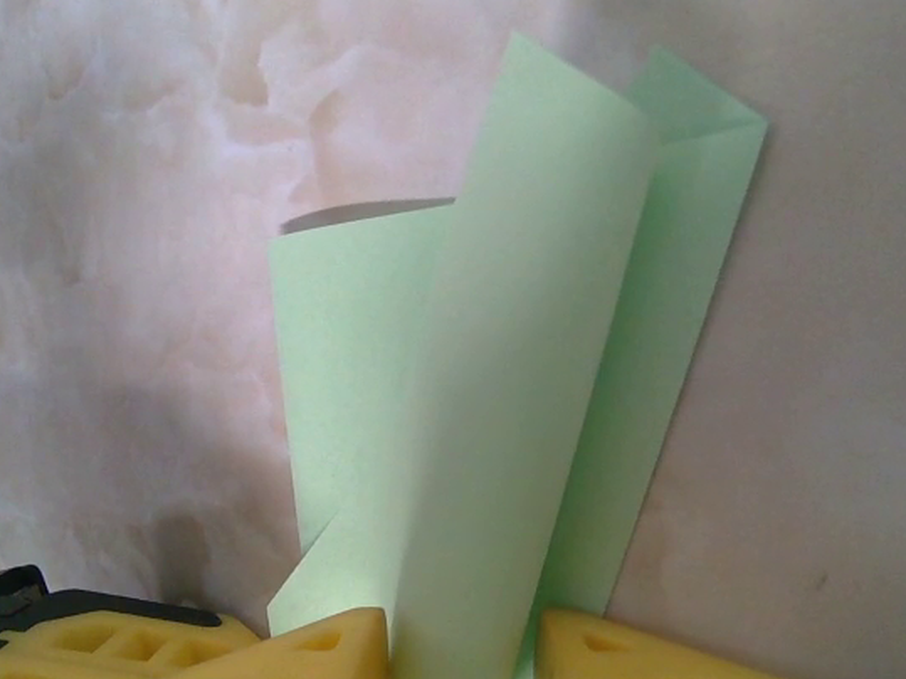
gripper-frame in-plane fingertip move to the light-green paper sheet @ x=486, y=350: 0.2 cm right, 4.2 cm up.
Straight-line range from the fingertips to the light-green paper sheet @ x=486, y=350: 4.3 cm.
